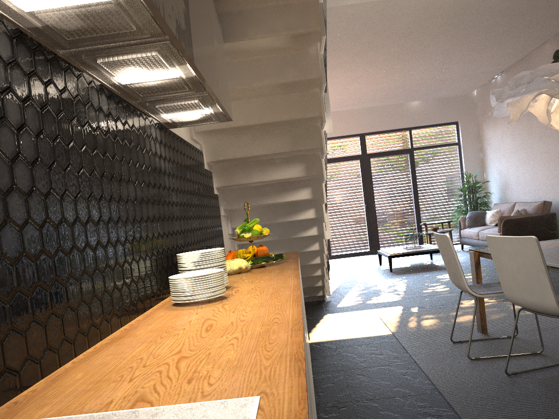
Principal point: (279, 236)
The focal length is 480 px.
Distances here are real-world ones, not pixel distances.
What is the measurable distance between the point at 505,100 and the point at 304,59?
4.96 feet

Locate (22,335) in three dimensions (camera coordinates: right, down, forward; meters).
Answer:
(-0.55, 0.21, 1.03)

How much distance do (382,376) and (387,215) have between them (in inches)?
341

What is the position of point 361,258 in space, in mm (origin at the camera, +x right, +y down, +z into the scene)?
(1887, 511, 11102)

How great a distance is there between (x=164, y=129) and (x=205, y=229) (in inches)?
36.4

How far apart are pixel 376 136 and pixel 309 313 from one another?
7.04 metres

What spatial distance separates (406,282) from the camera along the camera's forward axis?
7051 millimetres

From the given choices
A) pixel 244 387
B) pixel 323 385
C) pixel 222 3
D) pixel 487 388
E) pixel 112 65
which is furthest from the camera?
pixel 323 385

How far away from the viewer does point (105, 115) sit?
1661 mm

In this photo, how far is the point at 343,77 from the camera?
327 inches

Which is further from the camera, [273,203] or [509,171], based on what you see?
[509,171]

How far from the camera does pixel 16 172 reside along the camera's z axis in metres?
1.09

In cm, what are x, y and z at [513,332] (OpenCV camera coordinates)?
(148, 61, 305)

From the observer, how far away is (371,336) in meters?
4.39

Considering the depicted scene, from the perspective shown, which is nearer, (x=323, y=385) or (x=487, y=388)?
(x=487, y=388)

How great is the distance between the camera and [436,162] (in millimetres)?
11572

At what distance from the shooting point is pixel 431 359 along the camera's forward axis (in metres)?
3.57

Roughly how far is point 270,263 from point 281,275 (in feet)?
1.76

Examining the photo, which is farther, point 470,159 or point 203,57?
point 470,159

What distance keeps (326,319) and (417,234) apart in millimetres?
4165

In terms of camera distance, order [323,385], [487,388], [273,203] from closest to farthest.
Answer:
[487,388] < [323,385] < [273,203]

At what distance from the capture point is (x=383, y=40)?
21.8 ft

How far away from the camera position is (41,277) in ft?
3.73
